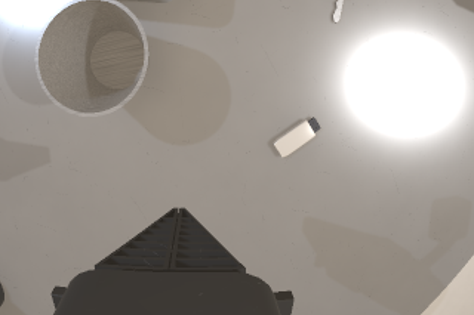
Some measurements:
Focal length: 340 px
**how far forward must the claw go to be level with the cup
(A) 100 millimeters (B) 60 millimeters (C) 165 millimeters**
C

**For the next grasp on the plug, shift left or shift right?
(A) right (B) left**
A

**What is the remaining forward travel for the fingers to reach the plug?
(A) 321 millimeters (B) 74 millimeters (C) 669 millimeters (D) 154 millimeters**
D

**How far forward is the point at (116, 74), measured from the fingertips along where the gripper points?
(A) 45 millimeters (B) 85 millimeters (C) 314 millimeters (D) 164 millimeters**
D

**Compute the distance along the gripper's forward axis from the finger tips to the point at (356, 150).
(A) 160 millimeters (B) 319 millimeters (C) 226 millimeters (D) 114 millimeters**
A

